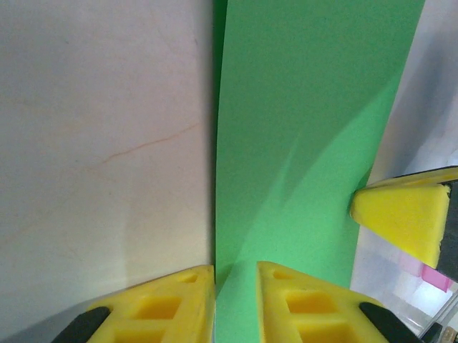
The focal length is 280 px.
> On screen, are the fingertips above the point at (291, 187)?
No.
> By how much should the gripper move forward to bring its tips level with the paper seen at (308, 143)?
3 centimetres.
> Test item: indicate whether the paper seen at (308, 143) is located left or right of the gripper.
Right.
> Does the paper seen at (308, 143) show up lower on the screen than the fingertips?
No.
